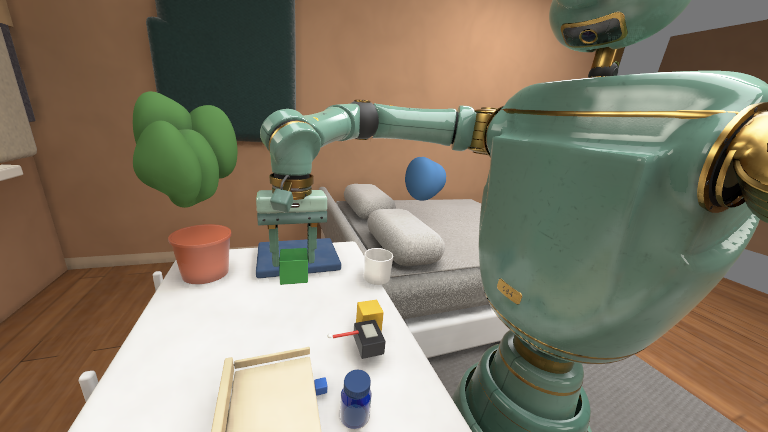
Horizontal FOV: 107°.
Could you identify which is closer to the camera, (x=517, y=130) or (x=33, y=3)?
(x=517, y=130)

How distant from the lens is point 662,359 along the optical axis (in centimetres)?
171.0

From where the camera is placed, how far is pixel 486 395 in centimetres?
66.5

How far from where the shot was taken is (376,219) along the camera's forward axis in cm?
164.6

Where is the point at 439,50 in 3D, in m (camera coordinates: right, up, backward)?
(0.464, 1.384, -2.389)

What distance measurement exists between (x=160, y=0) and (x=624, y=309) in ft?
8.146

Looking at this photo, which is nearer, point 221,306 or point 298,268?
point 298,268

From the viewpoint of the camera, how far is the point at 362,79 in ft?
7.409

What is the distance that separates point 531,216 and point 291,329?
0.574 m

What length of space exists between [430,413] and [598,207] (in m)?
0.440

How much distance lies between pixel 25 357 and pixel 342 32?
2.553 m

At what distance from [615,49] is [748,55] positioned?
228.43 inches

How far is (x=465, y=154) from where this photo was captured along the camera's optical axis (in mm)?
2820

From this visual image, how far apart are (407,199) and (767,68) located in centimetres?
494.8

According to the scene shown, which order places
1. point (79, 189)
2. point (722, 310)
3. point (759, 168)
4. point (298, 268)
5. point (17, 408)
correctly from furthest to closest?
point (722, 310)
point (79, 189)
point (17, 408)
point (298, 268)
point (759, 168)

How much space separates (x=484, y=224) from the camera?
643 mm

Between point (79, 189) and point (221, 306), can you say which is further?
point (79, 189)

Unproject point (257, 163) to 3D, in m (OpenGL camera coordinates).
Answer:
(-0.974, 0.404, -2.201)

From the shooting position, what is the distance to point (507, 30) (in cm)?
253.6

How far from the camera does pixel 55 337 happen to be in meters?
1.461

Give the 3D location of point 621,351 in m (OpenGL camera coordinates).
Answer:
(0.379, -0.216, -0.456)

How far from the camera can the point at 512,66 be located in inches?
105.21

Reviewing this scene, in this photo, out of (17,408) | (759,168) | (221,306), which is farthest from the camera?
(17,408)
